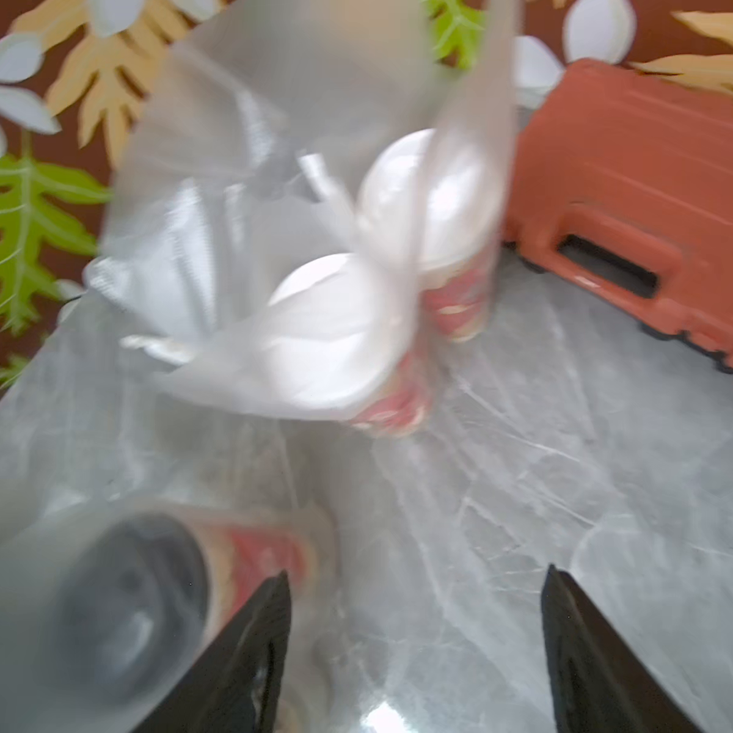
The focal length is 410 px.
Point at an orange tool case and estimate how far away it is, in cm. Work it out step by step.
Pixel: (691, 204)
Edge pixels: (623, 309), (731, 100)
Span in the image = sqrt((731 - 623)**2 + (309 - 100)**2) = 235 px
Actual span ~ 19.2 cm
Distance = focal length * actual span / span in the image = 410 * 19.2 / 235 = 33.5 cm
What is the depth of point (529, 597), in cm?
32.7
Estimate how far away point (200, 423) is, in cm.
44.7
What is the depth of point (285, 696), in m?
0.348
